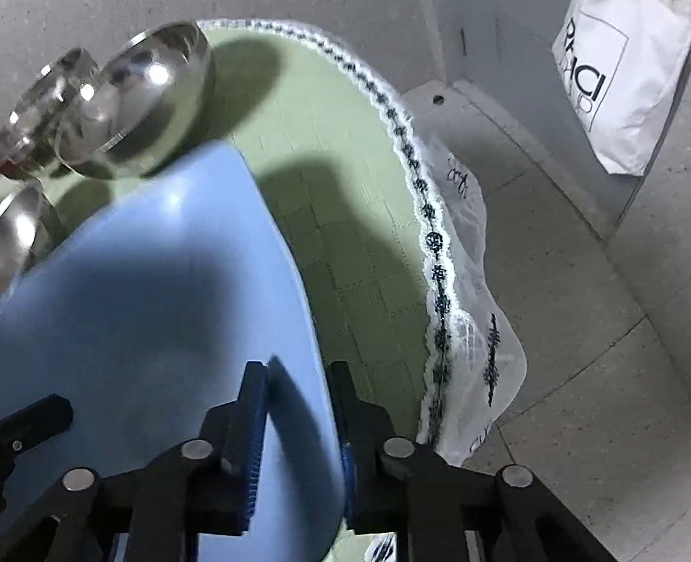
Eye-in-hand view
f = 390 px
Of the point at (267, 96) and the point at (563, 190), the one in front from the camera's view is the point at (267, 96).
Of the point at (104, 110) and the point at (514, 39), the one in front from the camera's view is the point at (104, 110).
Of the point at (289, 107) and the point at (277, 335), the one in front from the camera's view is the point at (277, 335).
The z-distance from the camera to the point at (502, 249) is 109.1 cm.
